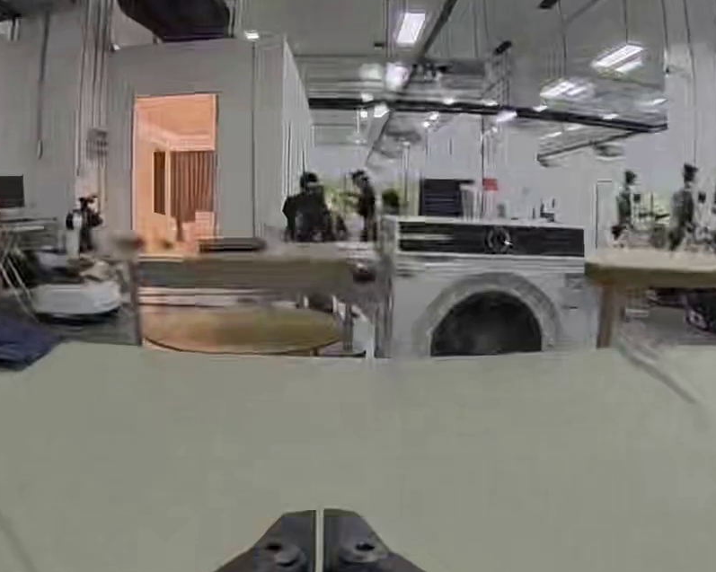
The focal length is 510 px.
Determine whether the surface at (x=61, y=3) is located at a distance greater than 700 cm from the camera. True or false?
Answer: False
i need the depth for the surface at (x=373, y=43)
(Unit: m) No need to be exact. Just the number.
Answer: 8.12
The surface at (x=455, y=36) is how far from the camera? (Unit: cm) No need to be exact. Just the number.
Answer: 838
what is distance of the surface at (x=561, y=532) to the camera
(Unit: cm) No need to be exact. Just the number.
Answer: 43
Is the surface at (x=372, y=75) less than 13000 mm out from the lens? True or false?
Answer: True
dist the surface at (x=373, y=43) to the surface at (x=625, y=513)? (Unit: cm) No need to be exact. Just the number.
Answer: 882
